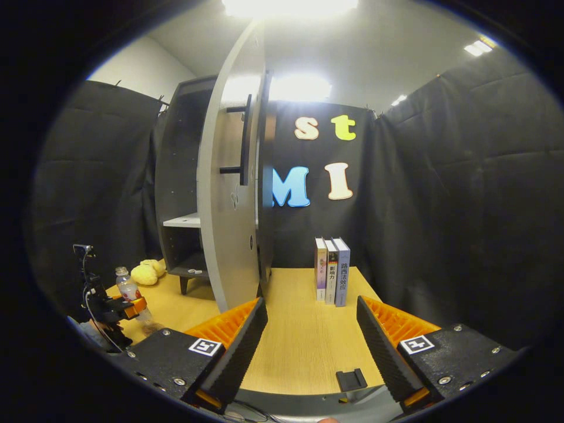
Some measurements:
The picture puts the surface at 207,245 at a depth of 0.21 metres.
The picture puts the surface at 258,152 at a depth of 0.53 metres.
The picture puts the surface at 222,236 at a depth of 0.25 metres.
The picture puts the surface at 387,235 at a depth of 1.00 metres.
